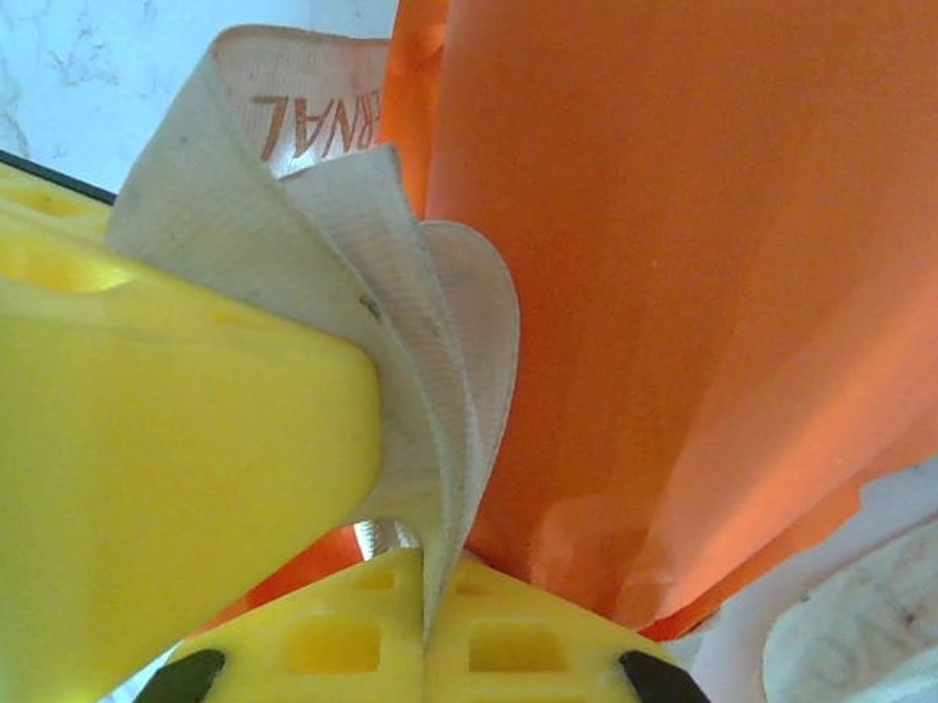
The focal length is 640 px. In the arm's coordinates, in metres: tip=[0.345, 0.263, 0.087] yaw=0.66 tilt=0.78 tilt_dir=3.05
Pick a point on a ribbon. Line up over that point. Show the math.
Ribbon: at (372, 272)
Where the gripper would land: (608, 508)
Gap right in the picture ~ 0.017 m (measured parallel to the ground, though from here the point appears left of the landing spot)
Gap up in the picture ~ 0.040 m
Picture right, in the arm's axes = (cos(yaw), sin(yaw)) = (cos(0.66), sin(0.66)) = (0.790, 0.613)
Picture up, in the arm's axes = (-sin(yaw), cos(yaw)) = (-0.613, 0.790)
Move = gap right * picture right + gap up * picture up = 0.017 * (0.790, 0.613) + 0.040 * (-0.613, 0.790) = (-0.011, 0.042) m
Target = tip + move = (0.345, 0.263) + (-0.011, 0.042) = (0.334, 0.305) m
Length of the move = sqrt((-0.011)**2 + 0.042**2) = 0.043 m
Lined up already (within 0.02 m)? 0.043 >= 0.02, so no
